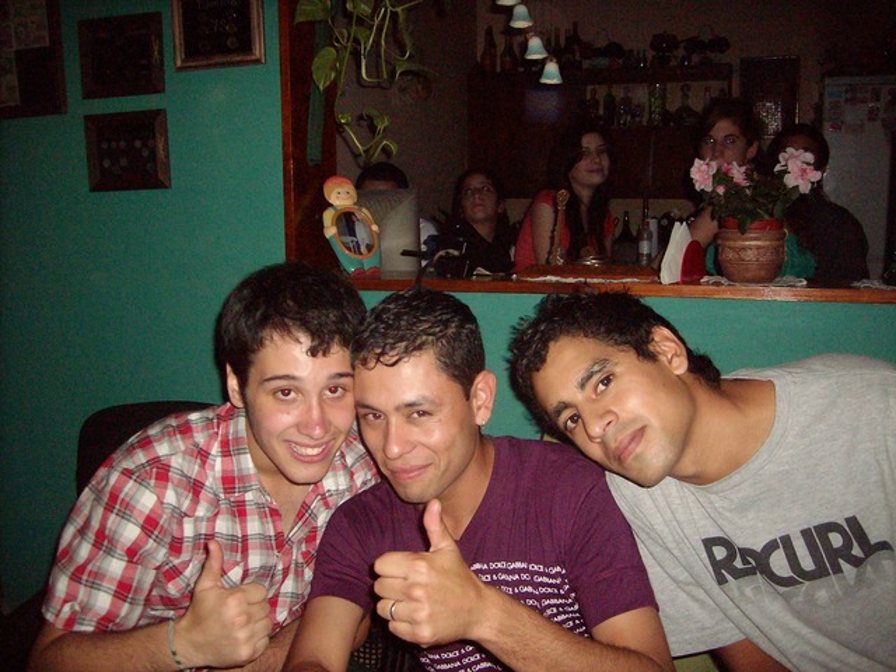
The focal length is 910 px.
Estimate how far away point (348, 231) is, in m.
2.762
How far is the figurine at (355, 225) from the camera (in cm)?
281.2
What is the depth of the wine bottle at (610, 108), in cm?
558.5
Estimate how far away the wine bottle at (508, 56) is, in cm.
571.7
